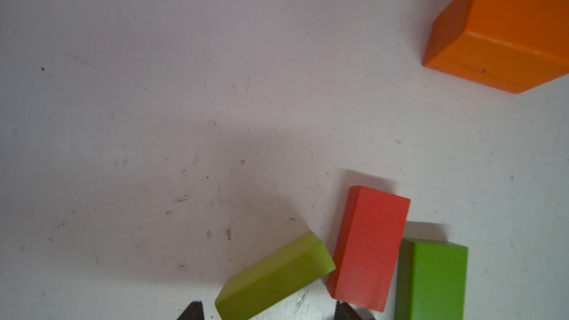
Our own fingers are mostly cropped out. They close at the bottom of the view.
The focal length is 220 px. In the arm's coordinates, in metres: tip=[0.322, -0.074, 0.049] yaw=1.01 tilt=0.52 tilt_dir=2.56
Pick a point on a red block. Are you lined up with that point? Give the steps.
Red block: pixel (375, 213)
Going straight down, the gripper lands at: (266, 299)
Offset right in the picture ≈ 0.060 m
Offset up in the picture ≈ 0.040 m
Picture right, in the arm's axes = (cos(yaw), sin(yaw)) = (cos(1.01), sin(1.01)) = (0.532, 0.847)
Picture up, in the arm's axes = (-sin(yaw), cos(yaw)) = (-0.847, 0.532)
Move = offset right × picture right + offset up × picture up = 0.060 × (0.532, 0.847) + 0.040 × (-0.847, 0.532) = (-0.002, 0.072) m
Goal = tip + move = (0.322, -0.074) + (-0.002, 0.072) = (0.320, -0.002) m
Distance to move = √((-0.002)² + 0.072²) = 0.072 m
Lined up (within 0.02 m)? 0.072 ≥ 0.02, so no
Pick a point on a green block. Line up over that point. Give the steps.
Green block: pixel (301, 262)
Going straight down, the gripper lands at: (266, 299)
Offset right in the picture ≈ 0.019 m
Offset up in the picture ≈ 0.018 m
Picture right, in the arm's axes = (cos(yaw), sin(yaw)) = (cos(1.01), sin(1.01)) = (0.532, 0.847)
Picture up, in the arm's axes = (-sin(yaw), cos(yaw)) = (-0.847, 0.532)
Move = offset right × picture right + offset up × picture up = 0.019 × (0.532, 0.847) + 0.018 × (-0.847, 0.532) = (-0.005, 0.026) m
Goal = tip + move = (0.322, -0.074) + (-0.005, 0.026) = (0.317, -0.048) m
Distance to move = √((-0.005)² + 0.026²) = 0.026 m
Lined up before the move (within 0.02 m)? 0.026 ≥ 0.02, so no
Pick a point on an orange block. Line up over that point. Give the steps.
Orange block: pixel (505, 44)
Going straight down, the gripper lands at: (266, 299)
Offset right in the picture ≈ 0.115 m
Offset up in the picture ≈ 0.115 m
Picture right, in the arm's axes = (cos(yaw), sin(yaw)) = (cos(1.01), sin(1.01)) = (0.532, 0.847)
Picture up, in the arm's axes = (-sin(yaw), cos(yaw)) = (-0.847, 0.532)
Move = offset right × picture right + offset up × picture up = 0.115 × (0.532, 0.847) + 0.115 × (-0.847, 0.532) = (-0.036, 0.159) m
Goal = tip + move = (0.322, -0.074) + (-0.036, 0.159) = (0.286, 0.085) m
Distance to move = √((-0.036)² + 0.159²) = 0.163 m
Lined up before the move (within 0.02 m)? 0.163 ≥ 0.02, so no
